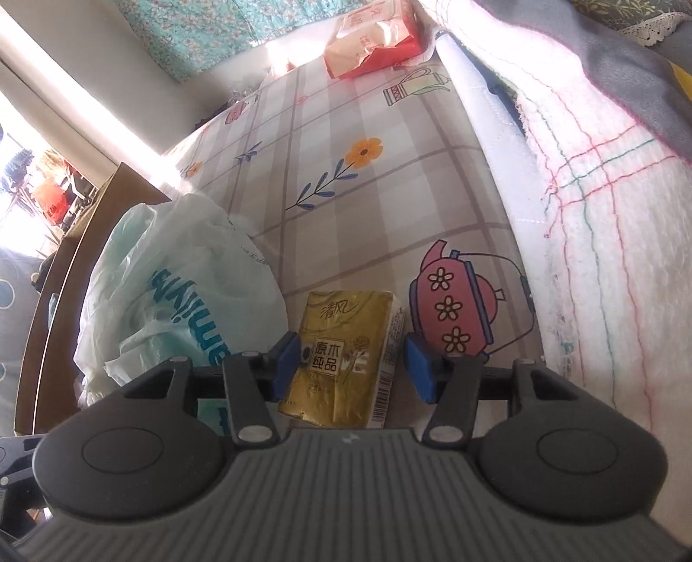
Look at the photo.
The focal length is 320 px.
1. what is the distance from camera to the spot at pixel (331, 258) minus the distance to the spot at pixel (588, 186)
122 millimeters
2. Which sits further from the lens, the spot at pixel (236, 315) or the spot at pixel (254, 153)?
the spot at pixel (254, 153)
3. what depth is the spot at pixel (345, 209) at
247 millimeters
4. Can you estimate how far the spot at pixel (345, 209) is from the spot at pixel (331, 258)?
44 millimeters
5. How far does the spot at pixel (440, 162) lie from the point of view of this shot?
222 millimeters
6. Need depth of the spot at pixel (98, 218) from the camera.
283 millimeters
